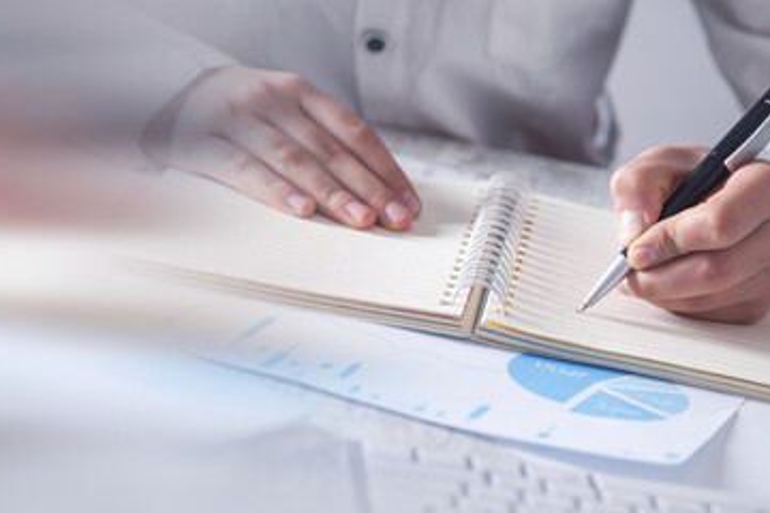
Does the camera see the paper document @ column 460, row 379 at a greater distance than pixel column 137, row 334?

Yes

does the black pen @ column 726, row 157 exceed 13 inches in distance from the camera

Yes

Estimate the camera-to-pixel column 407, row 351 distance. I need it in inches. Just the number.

26.2

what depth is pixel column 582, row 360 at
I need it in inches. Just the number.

26.5

